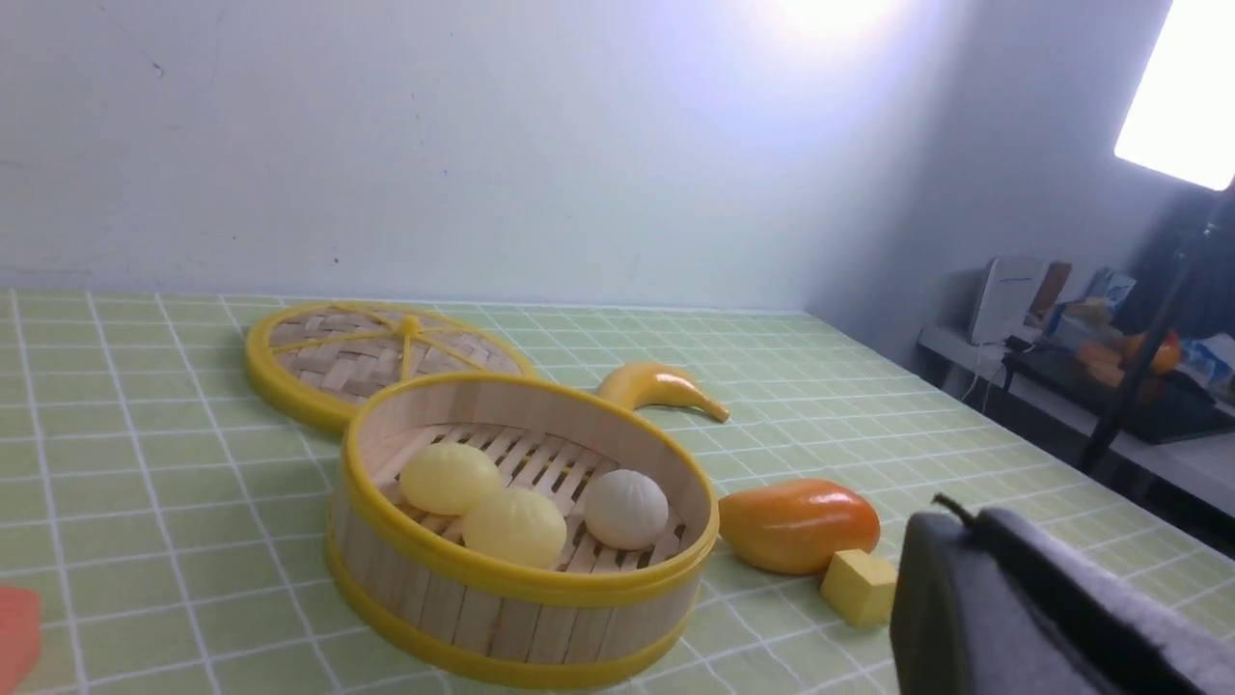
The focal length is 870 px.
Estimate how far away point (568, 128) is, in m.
0.849
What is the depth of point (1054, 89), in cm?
121.8
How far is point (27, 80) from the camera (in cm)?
60.7
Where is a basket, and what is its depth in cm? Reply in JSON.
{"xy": [516, 625], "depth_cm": 41.7}
